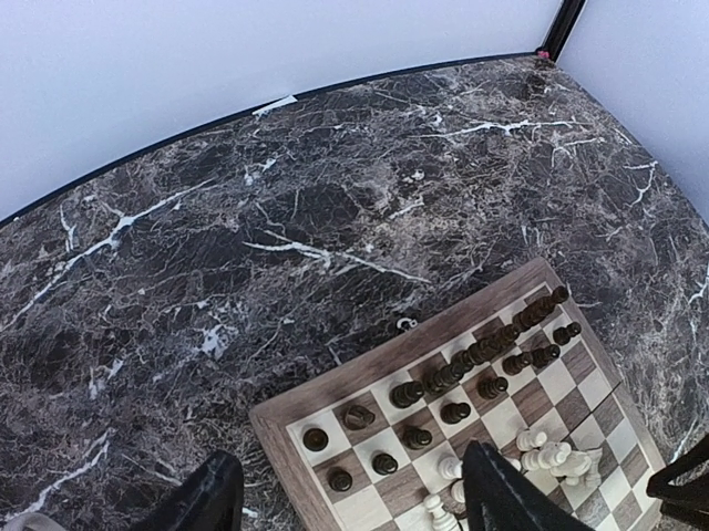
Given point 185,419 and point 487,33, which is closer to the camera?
point 185,419

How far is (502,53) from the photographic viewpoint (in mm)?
592

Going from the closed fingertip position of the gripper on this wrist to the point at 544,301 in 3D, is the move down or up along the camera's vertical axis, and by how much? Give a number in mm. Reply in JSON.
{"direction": "up", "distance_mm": 25}

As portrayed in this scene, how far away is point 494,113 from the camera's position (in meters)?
0.466

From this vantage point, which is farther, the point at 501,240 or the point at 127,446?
the point at 501,240

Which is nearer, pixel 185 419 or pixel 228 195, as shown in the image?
pixel 185 419

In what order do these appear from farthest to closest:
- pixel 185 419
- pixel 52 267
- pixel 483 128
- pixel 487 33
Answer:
pixel 487 33 > pixel 483 128 > pixel 52 267 > pixel 185 419

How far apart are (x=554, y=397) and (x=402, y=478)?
0.457 feet

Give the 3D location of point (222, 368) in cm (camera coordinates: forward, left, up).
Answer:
(28.4, 9.7, -8.1)

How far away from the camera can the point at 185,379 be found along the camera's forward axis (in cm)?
27.6

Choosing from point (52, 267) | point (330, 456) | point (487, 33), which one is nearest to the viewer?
point (330, 456)

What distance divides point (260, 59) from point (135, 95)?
152mm

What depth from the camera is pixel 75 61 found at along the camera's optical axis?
10.79 inches

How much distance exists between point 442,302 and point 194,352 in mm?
215

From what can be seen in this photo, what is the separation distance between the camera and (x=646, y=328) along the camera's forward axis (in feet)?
1.076

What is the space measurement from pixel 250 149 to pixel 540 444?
0.394 meters

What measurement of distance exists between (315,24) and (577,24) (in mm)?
563

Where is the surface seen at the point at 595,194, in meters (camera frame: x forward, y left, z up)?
(0.414, -0.325, 0.095)

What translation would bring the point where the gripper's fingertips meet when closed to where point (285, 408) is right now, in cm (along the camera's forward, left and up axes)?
(15.5, 4.4, -4.4)

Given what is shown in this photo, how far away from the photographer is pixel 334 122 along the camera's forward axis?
16.70 inches

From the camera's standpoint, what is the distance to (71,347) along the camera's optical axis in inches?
10.82

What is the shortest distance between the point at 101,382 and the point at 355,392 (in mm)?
213

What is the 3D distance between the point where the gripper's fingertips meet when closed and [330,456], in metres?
0.161

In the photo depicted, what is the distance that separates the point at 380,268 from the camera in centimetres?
33.8

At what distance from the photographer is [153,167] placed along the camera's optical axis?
0.375 metres

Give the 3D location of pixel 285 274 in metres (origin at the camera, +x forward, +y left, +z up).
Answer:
(0.327, 0.052, -0.007)

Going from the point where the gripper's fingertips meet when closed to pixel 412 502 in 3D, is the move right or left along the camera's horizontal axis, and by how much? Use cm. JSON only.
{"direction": "right", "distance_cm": 4.4}
